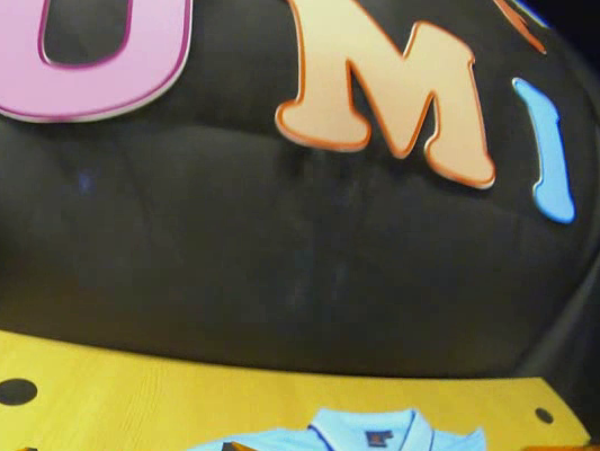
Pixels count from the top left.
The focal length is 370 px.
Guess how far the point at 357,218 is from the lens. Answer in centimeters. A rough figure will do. 43 cm
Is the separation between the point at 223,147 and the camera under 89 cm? yes
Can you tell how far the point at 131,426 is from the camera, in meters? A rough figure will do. 0.26 m
